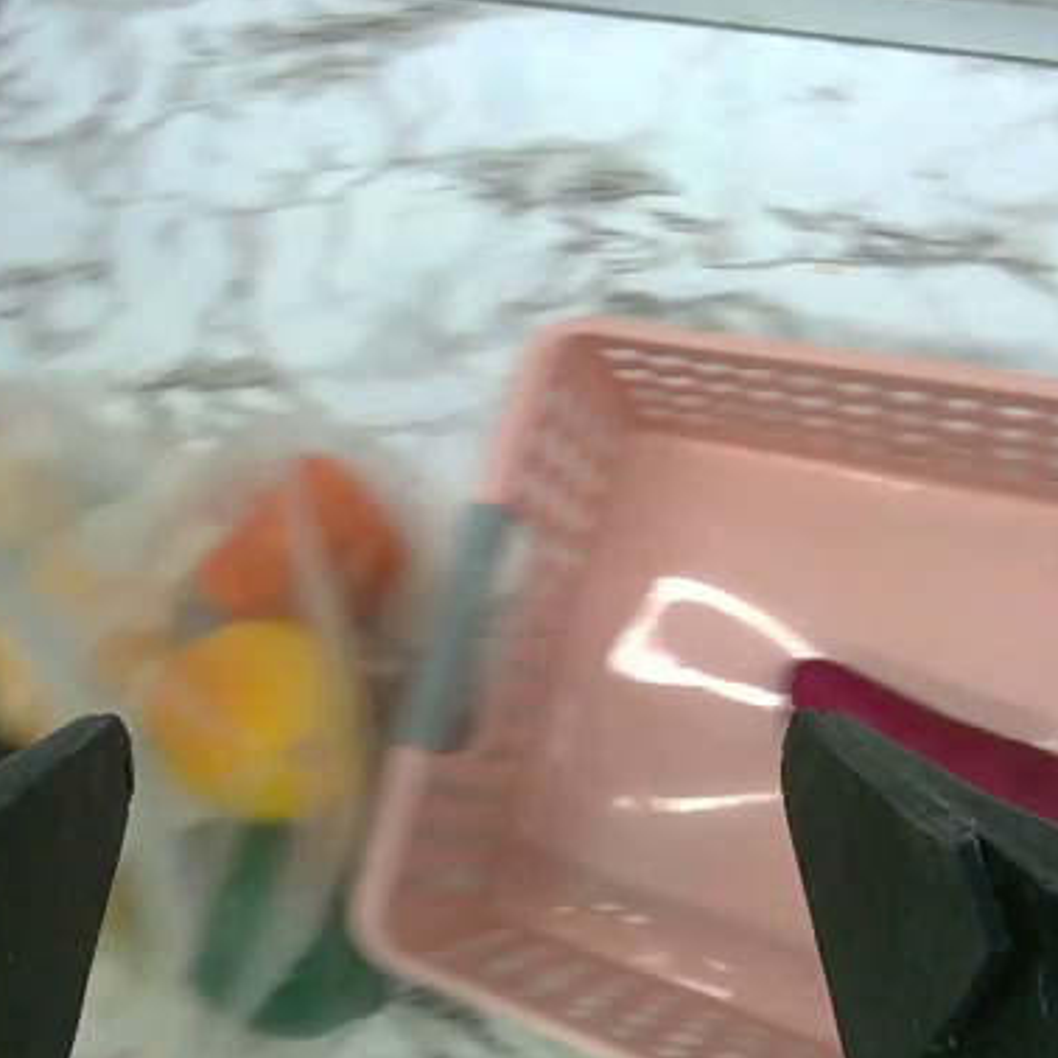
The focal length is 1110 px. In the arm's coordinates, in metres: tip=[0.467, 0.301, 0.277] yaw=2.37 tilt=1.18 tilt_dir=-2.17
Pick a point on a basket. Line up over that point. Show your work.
Basket: at (726, 762)
Going straight down, the gripper lands at: (762, 832)
Error right in the image ≈ -0.011 m
Error up in the image ≈ 0.024 m
Image right, in the arm's axes = (cos(yaw), sin(yaw)) = (cos(2.37), sin(2.37)) = (-0.717, 0.697)
Image up, in the arm's axes = (-sin(yaw), cos(yaw)) = (-0.697, -0.717)
Move = error right × image right + error up × image up = -0.011 × (-0.717, 0.697) + 0.024 × (-0.697, -0.717) = (-0.009, -0.025) m
Target = tip + move = (0.467, 0.301) + (-0.009, -0.025) = (0.458, 0.276) m
Length of the move = √((-0.009)² + (-0.025)²) = 0.027 m
Lined up to begin with (within 0.02 m)? 0.027 ≥ 0.02, so no
